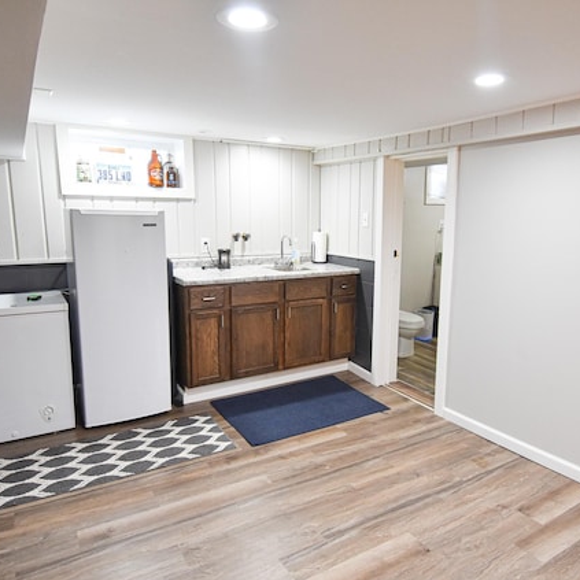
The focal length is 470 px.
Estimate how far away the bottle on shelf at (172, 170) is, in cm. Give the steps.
Opposite edges: (170, 153), (172, 188)
Physical size: about 28.3 cm
Size in pixels = sqrt((172 - 170)^2 + (188 - 153)^2) = 35 px
Depth = focal length * physical size / size in pixels = 470 * 28.3 / 35 = 380.0 cm
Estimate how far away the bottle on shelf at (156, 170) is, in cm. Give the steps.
Opposite edges: (154, 149), (156, 188)
Physical size: about 31.1 cm
Size in pixels = sqrt((156 - 154)^2 + (188 - 149)^2) = 39 px
Depth = focal length * physical size / size in pixels = 470 * 31.1 / 39 = 374.8 cm
